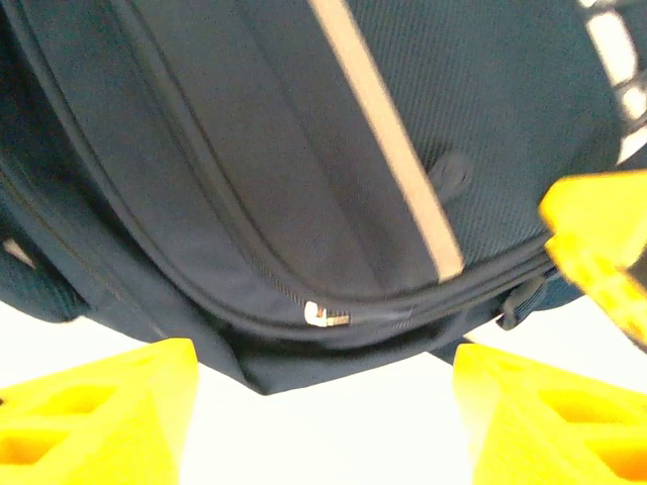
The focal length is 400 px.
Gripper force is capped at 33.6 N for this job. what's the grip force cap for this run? 33.6 N
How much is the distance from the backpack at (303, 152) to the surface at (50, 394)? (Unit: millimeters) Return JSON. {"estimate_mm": 96}
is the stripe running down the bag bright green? no, it's tan
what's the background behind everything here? It's a plain, very bright white surface.
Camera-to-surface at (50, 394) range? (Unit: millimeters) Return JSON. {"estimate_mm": 67}
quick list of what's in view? dark backpack, yellow gripper fingers, white surface
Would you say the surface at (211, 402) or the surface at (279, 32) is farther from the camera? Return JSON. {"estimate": "surface at (211, 402)"}
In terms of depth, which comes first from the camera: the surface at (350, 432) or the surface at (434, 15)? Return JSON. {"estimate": "surface at (434, 15)"}
